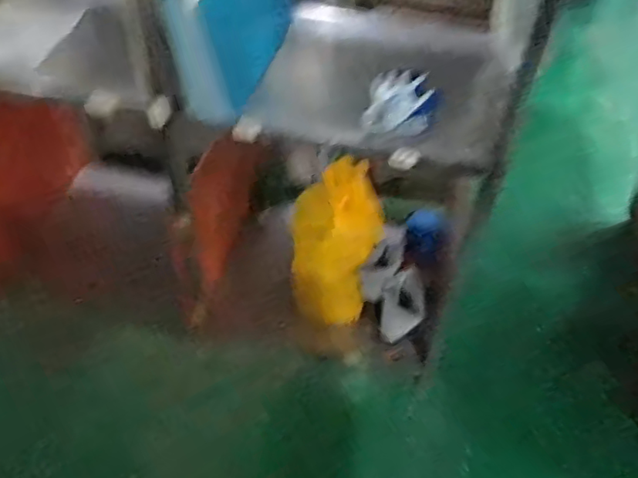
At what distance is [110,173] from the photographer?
2.08m

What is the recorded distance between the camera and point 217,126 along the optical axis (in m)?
1.23

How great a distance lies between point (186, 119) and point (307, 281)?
0.71 m

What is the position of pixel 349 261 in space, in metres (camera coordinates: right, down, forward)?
(0.087, 0.064, 1.657)

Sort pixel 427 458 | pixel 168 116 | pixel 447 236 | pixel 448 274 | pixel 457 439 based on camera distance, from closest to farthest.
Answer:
1. pixel 168 116
2. pixel 427 458
3. pixel 457 439
4. pixel 447 236
5. pixel 448 274

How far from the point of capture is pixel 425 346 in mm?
1686

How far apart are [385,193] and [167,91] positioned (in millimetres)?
996

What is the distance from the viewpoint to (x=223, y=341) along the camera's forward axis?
6.595 feet

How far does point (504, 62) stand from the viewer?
1.43 meters

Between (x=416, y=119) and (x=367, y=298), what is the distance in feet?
2.04

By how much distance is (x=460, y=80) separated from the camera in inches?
63.86

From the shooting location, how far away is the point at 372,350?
5.747 feet

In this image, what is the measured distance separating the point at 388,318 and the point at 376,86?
688 millimetres

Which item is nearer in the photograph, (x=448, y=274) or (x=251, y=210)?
(x=251, y=210)

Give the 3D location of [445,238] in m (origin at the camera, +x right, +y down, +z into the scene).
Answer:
(0.435, -0.001, 2.012)

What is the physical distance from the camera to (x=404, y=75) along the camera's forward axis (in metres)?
1.22

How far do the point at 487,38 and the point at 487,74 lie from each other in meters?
0.09

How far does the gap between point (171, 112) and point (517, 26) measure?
0.79 m

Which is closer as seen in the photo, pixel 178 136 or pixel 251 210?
pixel 178 136

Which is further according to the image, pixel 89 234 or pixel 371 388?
pixel 89 234

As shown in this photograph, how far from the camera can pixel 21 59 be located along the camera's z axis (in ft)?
4.34

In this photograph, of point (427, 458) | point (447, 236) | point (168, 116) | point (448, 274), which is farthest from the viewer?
point (448, 274)

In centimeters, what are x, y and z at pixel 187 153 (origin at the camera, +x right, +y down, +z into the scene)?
(-27.5, -17.9, 124.5)
